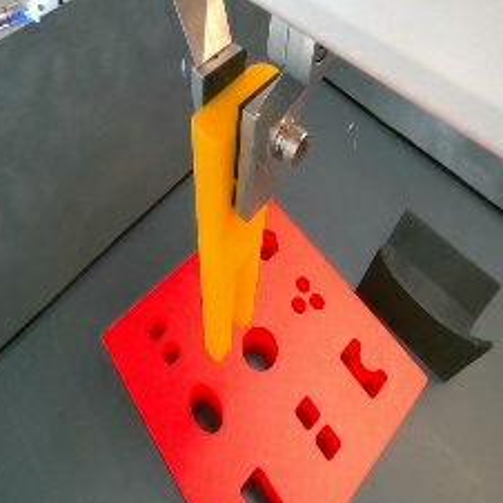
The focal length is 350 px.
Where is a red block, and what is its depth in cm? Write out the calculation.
Pixel: (270, 399)
Opposite edges: (169, 470), (363, 303)
Size in pixels = sqrt((363 - 169)^2 + (470 - 303)^2) = 256 px
True size ≈ 22.9 cm
Depth = focal length * true size / size in pixels = 350 * 22.9 / 256 = 31.3 cm
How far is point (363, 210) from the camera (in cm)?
48.4
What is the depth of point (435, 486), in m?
0.339
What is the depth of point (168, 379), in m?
0.331
